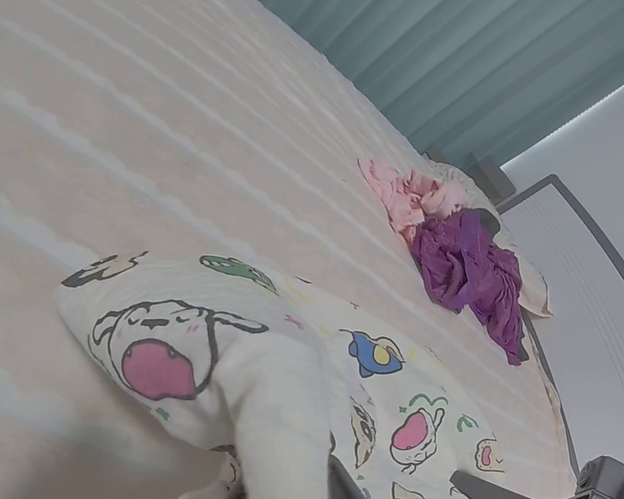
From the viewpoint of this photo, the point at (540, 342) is 104.0cm away.
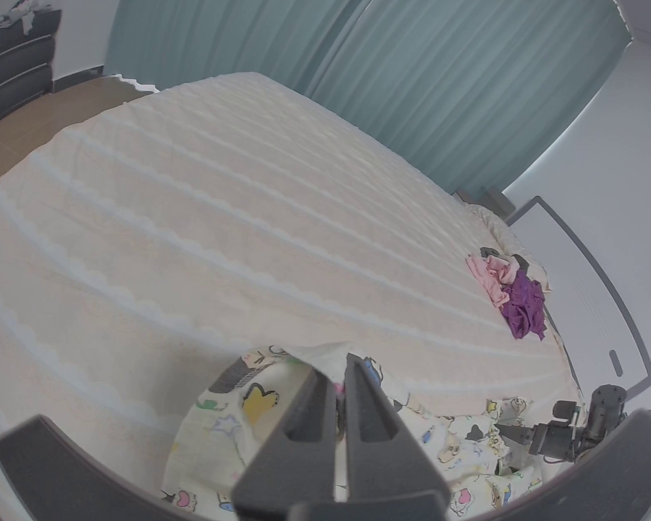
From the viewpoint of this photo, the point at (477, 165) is 137.6cm away.
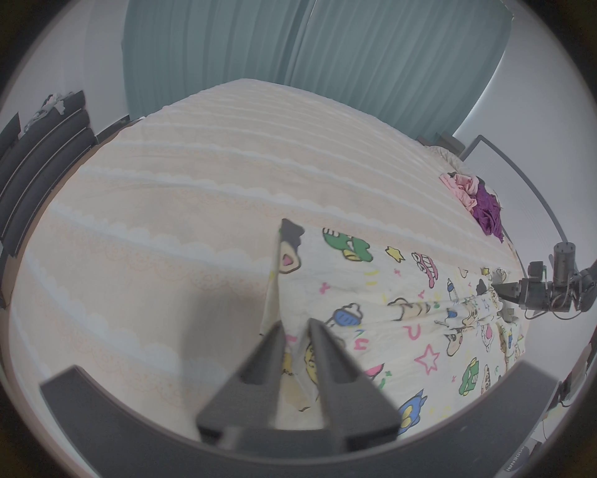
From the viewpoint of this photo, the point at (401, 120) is 112.6cm away.
